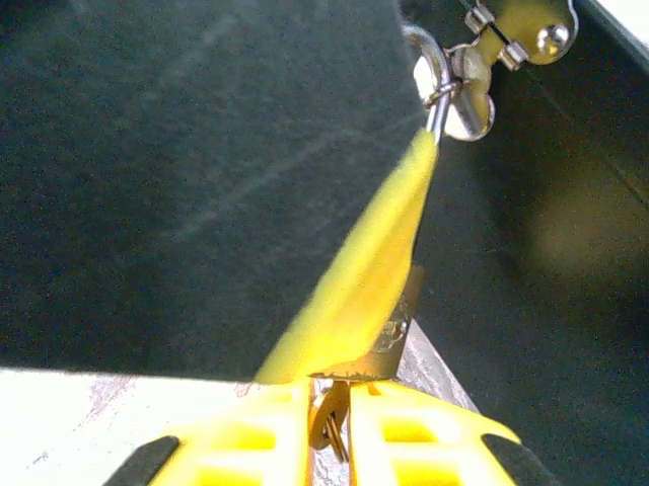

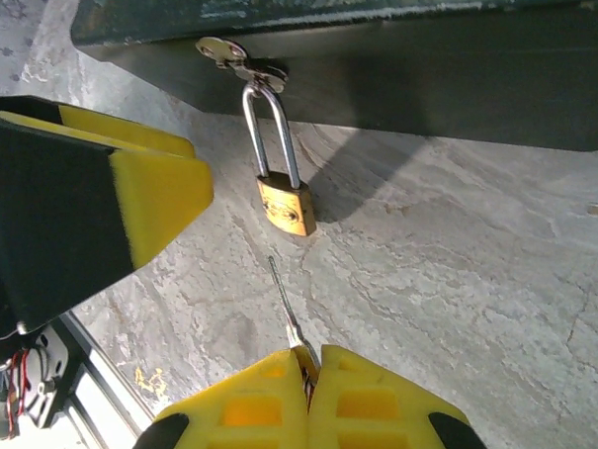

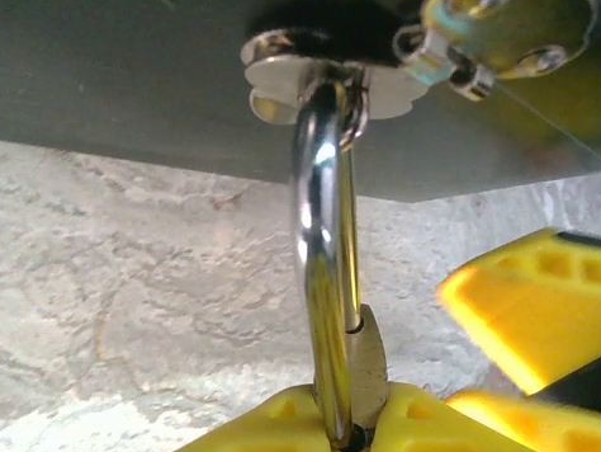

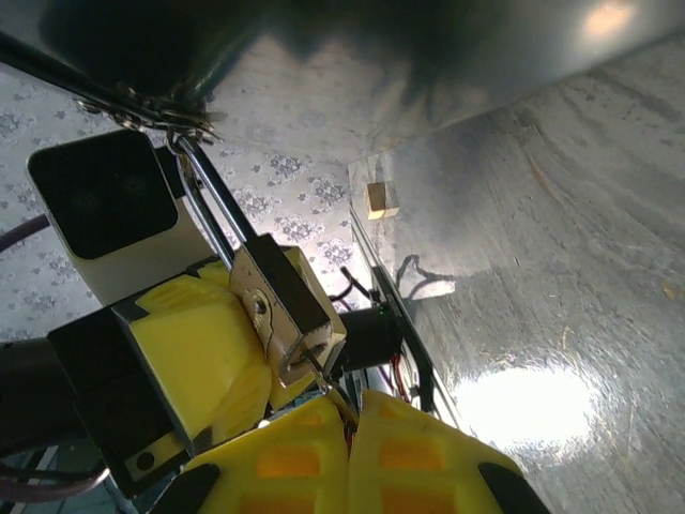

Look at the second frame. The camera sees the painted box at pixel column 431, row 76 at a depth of 115 millimeters.
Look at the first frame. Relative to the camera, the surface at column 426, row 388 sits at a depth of 167 millimeters.
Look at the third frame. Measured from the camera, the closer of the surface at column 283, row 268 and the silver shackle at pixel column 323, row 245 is the silver shackle at pixel column 323, row 245.
